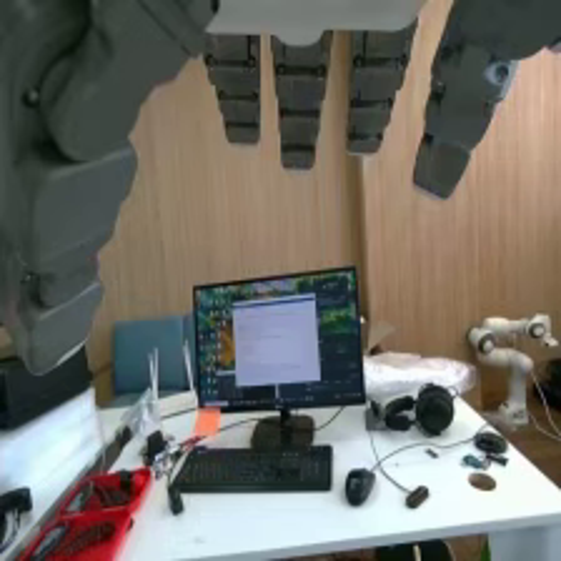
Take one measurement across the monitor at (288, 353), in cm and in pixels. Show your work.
Physical size: about 53.8 cm
Edge pixels: (195, 363), (360, 346)
Size in pixels = sqrt((360 - 195)^2 + (363 - 346)^2) = 166 px
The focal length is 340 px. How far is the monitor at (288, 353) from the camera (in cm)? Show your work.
Distance = focal length * physical size / size in pixels = 340 * 53.8 / 166 = 110.2 cm
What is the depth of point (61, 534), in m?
0.812
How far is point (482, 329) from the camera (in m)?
2.526
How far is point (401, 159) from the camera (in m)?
2.597
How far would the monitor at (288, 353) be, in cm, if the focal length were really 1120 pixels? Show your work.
Distance = focal length * physical size / size in pixels = 1120 * 53.8 / 166 = 363.0 cm
